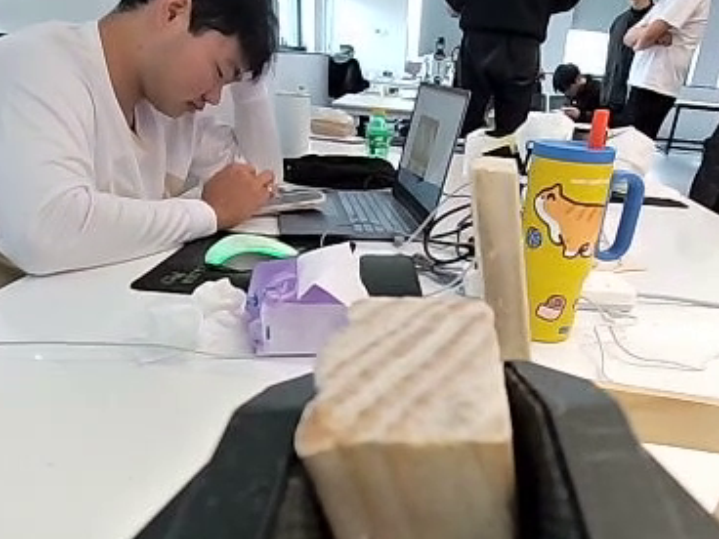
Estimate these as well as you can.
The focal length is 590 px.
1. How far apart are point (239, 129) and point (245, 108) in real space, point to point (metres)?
About 0.037 m apart.
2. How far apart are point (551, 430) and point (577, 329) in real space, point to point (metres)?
About 0.520 m apart.
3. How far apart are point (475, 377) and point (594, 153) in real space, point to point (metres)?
About 0.463 m apart.
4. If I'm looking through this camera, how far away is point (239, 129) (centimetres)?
The camera is 107.1 cm from point (239, 129).
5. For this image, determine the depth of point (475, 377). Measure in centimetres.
It's roughly 7.5 cm from the lens.
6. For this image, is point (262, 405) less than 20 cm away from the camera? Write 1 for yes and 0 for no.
1
